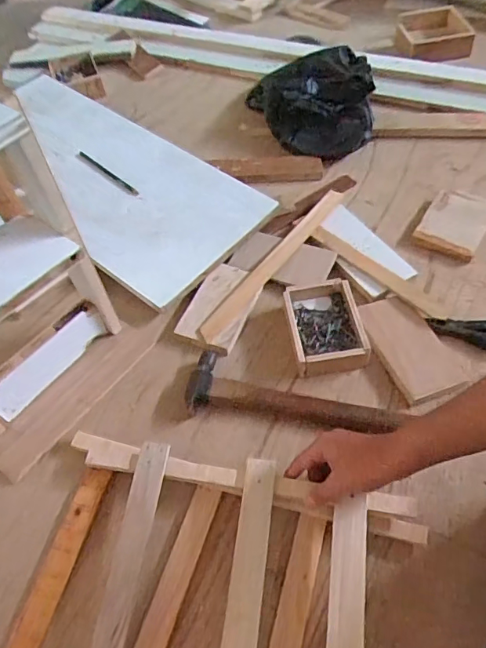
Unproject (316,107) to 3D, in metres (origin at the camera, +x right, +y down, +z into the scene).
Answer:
(0.142, -0.419, 0.974)

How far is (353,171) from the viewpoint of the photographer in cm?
92.0

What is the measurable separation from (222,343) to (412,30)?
93.7cm

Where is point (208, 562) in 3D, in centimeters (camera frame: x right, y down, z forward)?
(-3.9, 26.7, 56.6)

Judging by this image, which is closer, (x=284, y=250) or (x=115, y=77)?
(x=284, y=250)

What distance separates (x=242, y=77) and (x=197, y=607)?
112.2 cm

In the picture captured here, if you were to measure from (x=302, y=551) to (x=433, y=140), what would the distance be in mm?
779

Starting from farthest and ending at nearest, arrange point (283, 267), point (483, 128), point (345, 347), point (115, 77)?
point (115, 77), point (483, 128), point (283, 267), point (345, 347)

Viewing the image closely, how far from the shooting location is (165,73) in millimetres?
1254

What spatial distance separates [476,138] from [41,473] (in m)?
0.93

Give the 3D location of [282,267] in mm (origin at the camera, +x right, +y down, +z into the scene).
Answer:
(62, -88, 790)

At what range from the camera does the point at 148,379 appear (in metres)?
0.71

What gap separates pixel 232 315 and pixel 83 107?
0.59 meters

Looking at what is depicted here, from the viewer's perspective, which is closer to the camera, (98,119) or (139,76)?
(98,119)

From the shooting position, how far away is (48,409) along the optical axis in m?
0.69

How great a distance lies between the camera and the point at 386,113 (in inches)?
40.09

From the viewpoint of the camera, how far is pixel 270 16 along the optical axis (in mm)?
1384

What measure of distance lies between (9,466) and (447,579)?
0.54 m

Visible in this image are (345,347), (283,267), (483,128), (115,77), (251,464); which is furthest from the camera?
(115,77)

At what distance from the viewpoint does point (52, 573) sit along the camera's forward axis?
57.8 centimetres

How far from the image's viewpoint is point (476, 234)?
803 millimetres

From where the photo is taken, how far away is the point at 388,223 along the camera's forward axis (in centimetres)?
84.6
